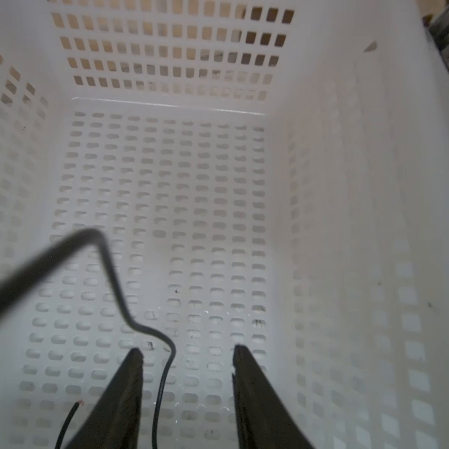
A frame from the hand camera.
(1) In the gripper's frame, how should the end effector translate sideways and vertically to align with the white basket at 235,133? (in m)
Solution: 0.044 right and 0.050 up
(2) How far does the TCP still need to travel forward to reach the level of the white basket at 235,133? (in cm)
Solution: 16.5
